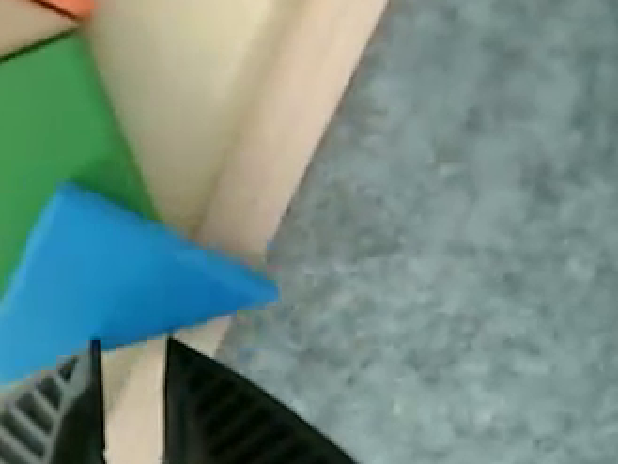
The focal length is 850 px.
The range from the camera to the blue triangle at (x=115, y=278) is 117 millimetres.
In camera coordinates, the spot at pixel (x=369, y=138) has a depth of 129 millimetres.
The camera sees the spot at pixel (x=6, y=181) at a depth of 116 millimetres.
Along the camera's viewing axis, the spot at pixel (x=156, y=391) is 129 millimetres out.
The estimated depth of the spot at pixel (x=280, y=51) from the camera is 117 millimetres.
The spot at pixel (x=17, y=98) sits 113 millimetres from the camera.
